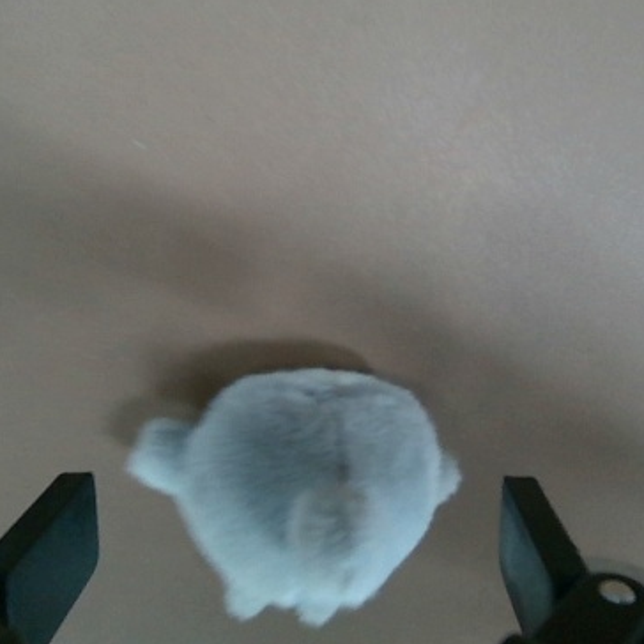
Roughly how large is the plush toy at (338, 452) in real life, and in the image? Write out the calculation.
True size ≈ 8.7 cm
Opposite edges: (201, 551), (414, 399)
Size in the image = √((414 - 201)² + (551 - 399)²) = 262 px
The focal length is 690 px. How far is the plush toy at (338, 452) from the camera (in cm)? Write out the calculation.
Distance from the camera = focal length × true size / size in the image = 690 × 8.7 / 262 = 22.9 cm
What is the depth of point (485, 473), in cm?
30.0
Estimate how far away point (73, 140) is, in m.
0.222
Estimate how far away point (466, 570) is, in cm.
31.5
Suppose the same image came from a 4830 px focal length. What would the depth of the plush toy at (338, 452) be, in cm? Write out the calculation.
Distance from the camera = focal length × true size / size in the image = 4830 × 8.7 / 262 = 160.4 cm
